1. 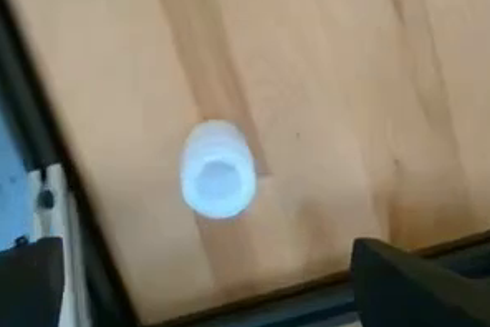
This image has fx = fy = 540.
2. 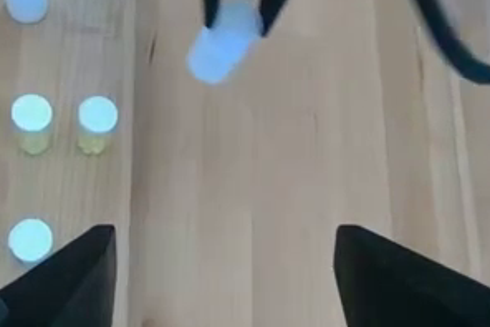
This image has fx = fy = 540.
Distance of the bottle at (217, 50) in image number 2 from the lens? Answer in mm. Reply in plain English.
The depth at the bottle at (217, 50) in image number 2 is 339 millimetres.
